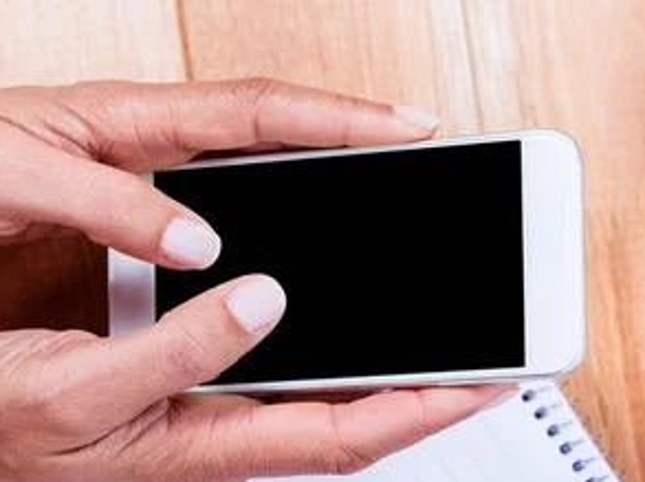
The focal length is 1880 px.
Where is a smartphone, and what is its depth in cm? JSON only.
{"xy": [388, 263], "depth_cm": 52.3}
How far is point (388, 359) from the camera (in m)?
0.519
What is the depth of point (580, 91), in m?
0.579
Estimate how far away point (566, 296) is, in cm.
51.2
